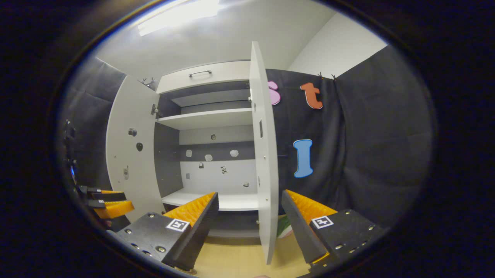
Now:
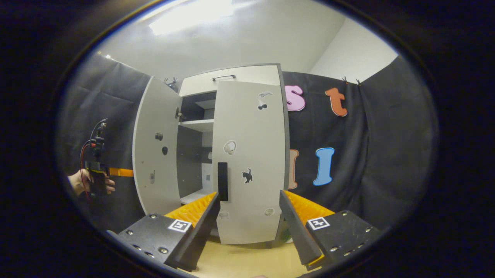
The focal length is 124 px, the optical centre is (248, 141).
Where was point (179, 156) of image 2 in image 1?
[156, 153]
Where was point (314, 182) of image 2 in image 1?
[295, 174]
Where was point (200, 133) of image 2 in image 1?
[177, 131]
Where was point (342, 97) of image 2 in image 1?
[317, 91]
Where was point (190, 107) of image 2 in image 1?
[167, 104]
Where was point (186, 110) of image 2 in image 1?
[163, 107]
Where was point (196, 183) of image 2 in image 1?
[176, 182]
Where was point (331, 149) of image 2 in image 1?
[309, 140]
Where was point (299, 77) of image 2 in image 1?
[275, 73]
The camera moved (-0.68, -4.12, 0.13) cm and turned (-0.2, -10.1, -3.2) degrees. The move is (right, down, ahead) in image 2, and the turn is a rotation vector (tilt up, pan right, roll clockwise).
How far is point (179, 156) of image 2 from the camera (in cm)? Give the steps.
Same point in image 1: (156, 153)
Lens distortion: too large to triangulate
Estimated depth ≈ 55.2 cm
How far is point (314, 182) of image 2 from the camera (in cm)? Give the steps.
Same point in image 1: (295, 174)
Lens distortion: too large to triangulate
Estimated depth ≈ 77.4 cm
